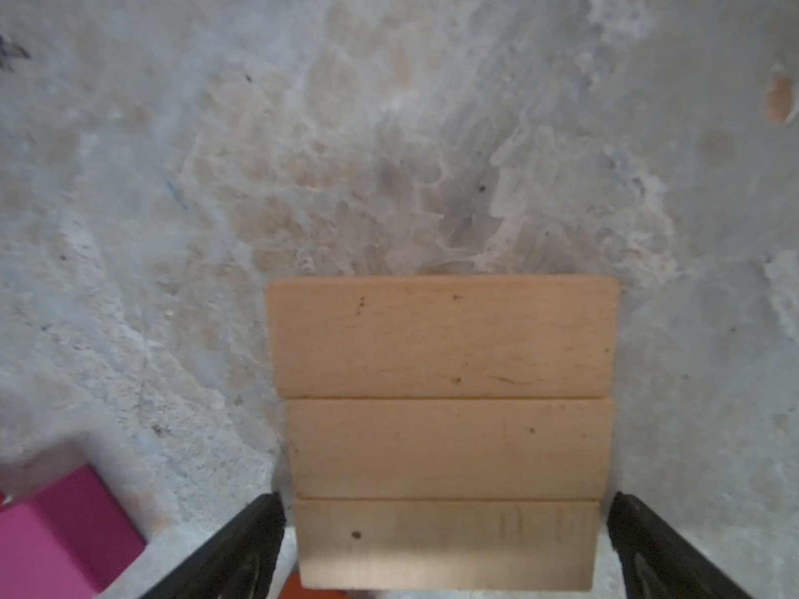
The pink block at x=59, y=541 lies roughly 97 mm from the fingertips.
